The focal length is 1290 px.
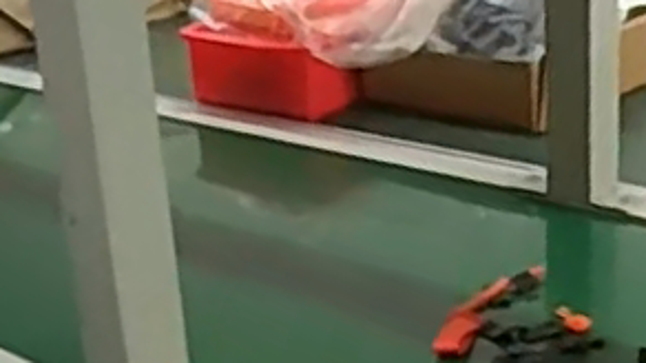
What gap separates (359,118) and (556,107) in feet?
1.10

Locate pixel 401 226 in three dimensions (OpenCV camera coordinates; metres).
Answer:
(0.076, 0.044, 1.252)

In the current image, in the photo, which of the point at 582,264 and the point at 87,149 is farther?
the point at 582,264

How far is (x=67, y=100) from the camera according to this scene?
619 millimetres

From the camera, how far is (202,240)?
1.26 metres

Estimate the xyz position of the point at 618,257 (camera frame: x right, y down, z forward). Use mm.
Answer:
(227, 59, 1012)

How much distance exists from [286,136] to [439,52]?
167 millimetres

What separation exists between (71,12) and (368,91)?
692 millimetres

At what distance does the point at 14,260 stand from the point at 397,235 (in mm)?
744

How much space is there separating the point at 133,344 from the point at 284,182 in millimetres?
722

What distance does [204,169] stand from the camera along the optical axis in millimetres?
1390

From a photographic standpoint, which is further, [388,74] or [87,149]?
[388,74]

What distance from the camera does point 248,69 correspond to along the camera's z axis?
1283 millimetres

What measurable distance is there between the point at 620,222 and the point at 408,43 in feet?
0.97

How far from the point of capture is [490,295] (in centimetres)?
87.1

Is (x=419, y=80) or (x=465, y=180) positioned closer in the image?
(x=465, y=180)

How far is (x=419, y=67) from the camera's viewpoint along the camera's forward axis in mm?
1257

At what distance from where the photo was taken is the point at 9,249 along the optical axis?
1.78 meters

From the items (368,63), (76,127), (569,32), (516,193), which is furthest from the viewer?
(368,63)

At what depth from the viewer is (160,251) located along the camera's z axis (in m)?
0.66

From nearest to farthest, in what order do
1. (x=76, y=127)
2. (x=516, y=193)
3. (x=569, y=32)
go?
(x=76, y=127)
(x=569, y=32)
(x=516, y=193)

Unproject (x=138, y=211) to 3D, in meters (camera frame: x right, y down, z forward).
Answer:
(-0.094, 0.015, 0.647)

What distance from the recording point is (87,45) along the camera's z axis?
1.993ft
